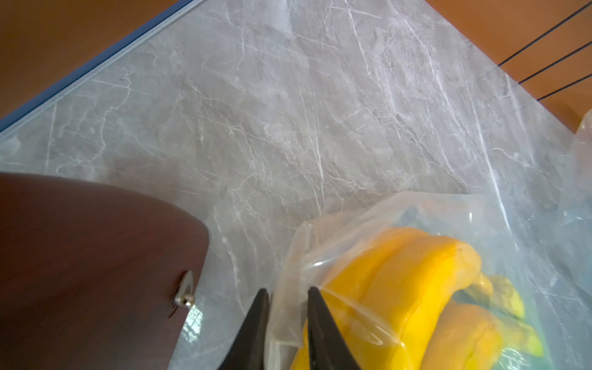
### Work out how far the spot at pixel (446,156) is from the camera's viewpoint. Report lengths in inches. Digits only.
8.6

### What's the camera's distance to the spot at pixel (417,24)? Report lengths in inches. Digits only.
10.2

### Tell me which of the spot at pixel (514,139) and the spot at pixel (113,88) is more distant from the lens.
spot at pixel (514,139)

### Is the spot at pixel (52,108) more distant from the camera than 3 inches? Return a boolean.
true

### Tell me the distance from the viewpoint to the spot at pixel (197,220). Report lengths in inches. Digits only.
5.8

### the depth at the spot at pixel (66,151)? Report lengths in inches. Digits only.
5.7

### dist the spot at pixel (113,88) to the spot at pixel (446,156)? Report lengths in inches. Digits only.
12.3

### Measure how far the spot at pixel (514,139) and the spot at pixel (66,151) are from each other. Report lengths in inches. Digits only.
17.2

